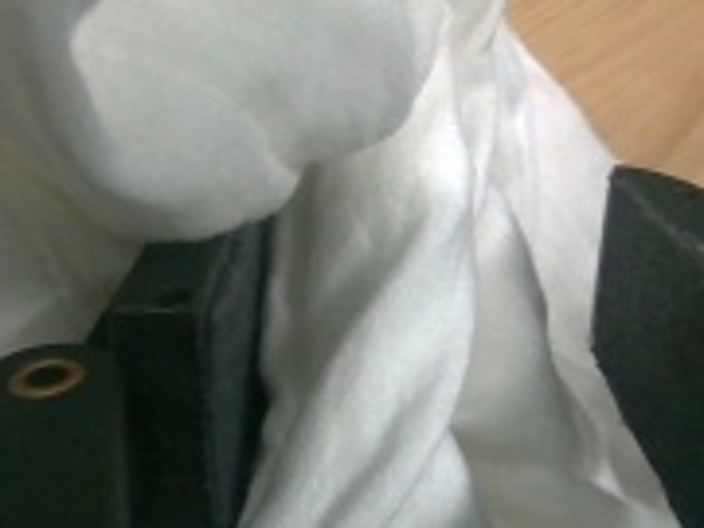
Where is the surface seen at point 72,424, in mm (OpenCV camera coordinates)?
(-22, 13, 68)

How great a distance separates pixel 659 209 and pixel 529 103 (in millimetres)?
177

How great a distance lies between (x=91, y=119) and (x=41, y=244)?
8.5 centimetres

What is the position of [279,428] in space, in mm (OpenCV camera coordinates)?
(-9, 20, 104)

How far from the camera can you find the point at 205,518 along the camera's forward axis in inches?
3.30

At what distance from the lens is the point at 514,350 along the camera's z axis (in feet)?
0.629

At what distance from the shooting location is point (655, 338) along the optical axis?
9.5 cm

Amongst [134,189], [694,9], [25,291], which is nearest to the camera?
[134,189]

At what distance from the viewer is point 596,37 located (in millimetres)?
315

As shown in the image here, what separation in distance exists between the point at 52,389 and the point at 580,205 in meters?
0.208

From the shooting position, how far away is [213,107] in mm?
112

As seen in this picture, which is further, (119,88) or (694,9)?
(694,9)

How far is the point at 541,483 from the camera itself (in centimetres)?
18.1

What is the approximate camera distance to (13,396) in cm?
7.2

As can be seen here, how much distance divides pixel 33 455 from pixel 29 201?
12.5 centimetres

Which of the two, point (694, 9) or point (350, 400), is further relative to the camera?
point (694, 9)

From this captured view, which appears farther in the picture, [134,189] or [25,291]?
[25,291]

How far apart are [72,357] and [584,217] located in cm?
20.4

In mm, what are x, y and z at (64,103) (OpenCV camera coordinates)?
(-36, -20, 107)

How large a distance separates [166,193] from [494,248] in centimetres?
11.7

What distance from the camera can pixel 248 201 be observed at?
0.104m

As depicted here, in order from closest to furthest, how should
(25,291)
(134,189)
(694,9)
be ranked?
(134,189) → (25,291) → (694,9)

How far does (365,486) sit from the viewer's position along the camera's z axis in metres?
0.102
